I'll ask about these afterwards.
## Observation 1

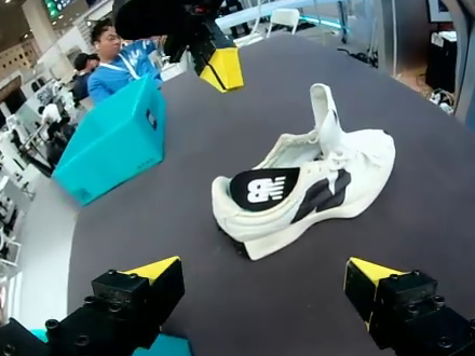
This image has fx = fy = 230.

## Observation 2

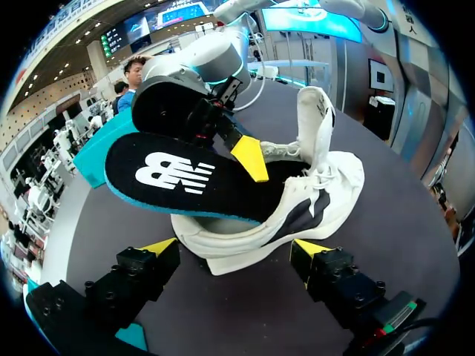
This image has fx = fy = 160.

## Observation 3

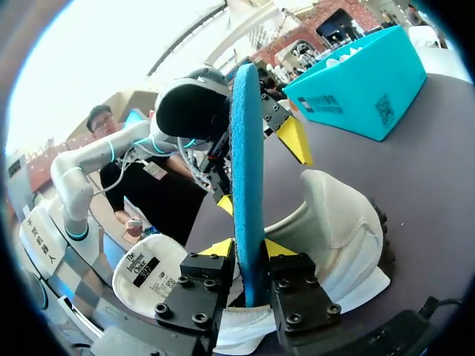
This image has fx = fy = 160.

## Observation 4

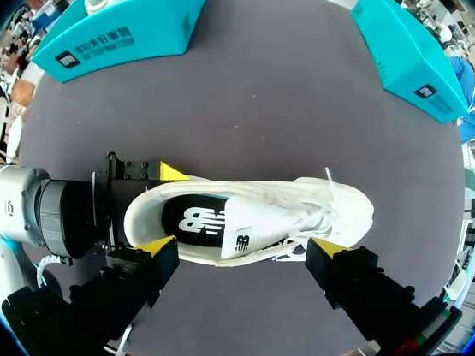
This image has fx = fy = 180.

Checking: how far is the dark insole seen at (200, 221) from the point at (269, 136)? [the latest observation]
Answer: around 14.6 cm
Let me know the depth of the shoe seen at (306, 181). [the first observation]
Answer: around 24.1 cm
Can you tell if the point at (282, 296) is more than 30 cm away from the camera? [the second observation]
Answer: no
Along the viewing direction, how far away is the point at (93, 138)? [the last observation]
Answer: around 23.5 cm
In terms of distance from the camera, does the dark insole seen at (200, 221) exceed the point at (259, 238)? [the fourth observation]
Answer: yes
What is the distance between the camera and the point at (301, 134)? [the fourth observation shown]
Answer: around 24.6 cm
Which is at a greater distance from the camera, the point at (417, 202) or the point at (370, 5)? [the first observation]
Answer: the point at (370, 5)
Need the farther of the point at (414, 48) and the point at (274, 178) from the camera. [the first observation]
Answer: the point at (414, 48)
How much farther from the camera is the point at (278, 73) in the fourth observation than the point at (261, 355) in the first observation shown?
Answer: 3.4 cm
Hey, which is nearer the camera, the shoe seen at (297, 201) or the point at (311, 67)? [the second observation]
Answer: the shoe seen at (297, 201)
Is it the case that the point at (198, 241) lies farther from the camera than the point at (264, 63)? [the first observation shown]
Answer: no
